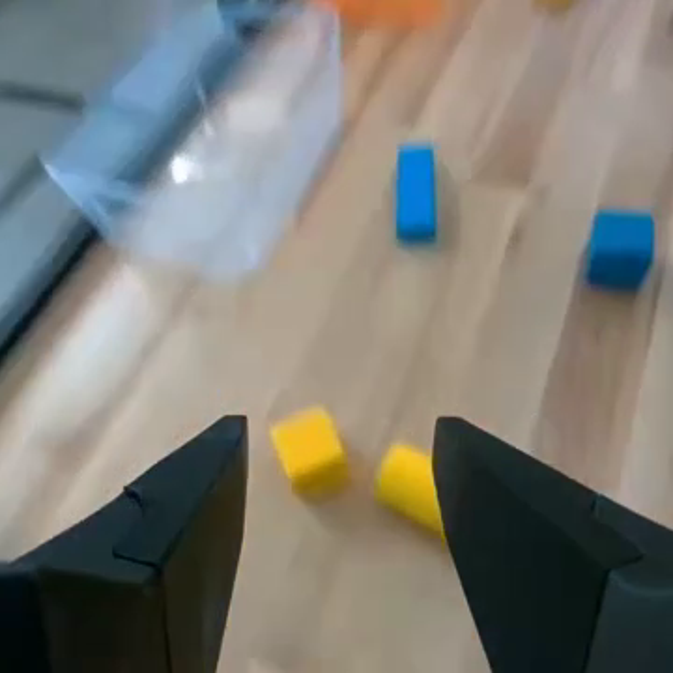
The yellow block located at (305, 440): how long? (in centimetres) Around 4.3 centimetres long.
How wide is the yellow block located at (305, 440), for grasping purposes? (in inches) My estimate is 1.1 inches.
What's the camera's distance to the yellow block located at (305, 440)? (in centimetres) 29.8 centimetres from the camera.
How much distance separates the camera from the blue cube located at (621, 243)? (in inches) 12.8 inches, roughly.
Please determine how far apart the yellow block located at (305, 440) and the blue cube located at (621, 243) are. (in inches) Estimated: 7.9 inches.
